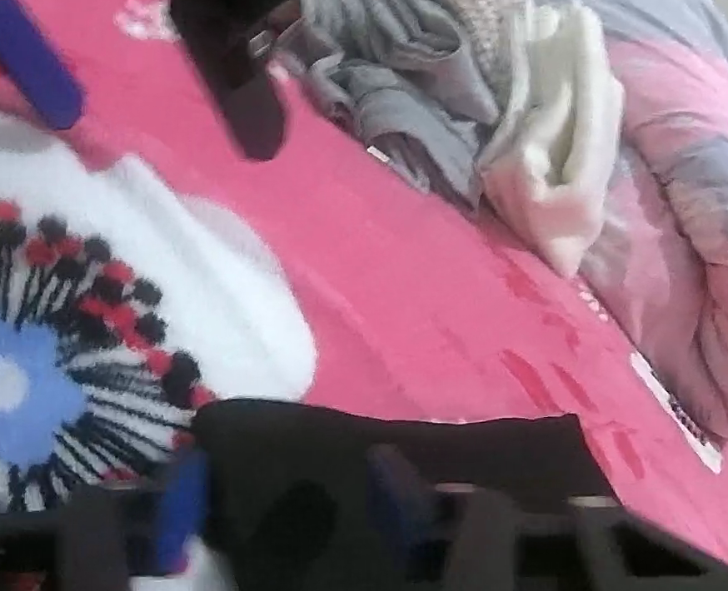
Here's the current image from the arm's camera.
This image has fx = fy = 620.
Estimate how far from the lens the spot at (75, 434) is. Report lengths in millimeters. 142 millimeters
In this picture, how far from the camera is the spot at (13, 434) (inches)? 5.3 inches
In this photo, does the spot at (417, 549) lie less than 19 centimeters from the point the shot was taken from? yes
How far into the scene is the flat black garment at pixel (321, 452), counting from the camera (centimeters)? 15.8 centimeters
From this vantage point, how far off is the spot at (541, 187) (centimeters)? 54.7 centimeters
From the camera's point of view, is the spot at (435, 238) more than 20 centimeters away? yes
